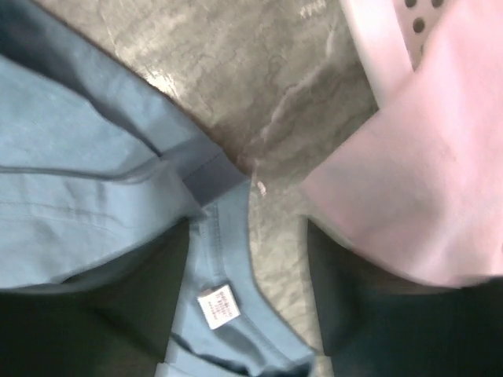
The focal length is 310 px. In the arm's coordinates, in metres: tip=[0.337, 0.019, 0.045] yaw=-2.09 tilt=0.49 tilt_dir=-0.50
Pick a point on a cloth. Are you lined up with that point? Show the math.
Cloth: at (134, 168)
Where the gripper would land: (250, 196)
Offset right in the picture ≈ -0.062 m
Offset up in the picture ≈ 0.021 m
Picture right, in the arm's axes = (cos(yaw), sin(yaw)) = (cos(-2.09), sin(-2.09)) = (-0.496, -0.868)
Picture up, in the arm's axes = (-sin(yaw), cos(yaw)) = (0.868, -0.496)
Move = offset right × picture right + offset up × picture up = -0.062 × (-0.496, -0.868) + 0.021 × (0.868, -0.496) = (0.049, 0.043) m
Goal = tip + move = (0.337, 0.019) + (0.049, 0.043) = (0.386, 0.062) m
Length of the move = √(0.049² + 0.043²) = 0.065 m
Lined up (within 0.02 m)? 0.065 ≥ 0.02, so no
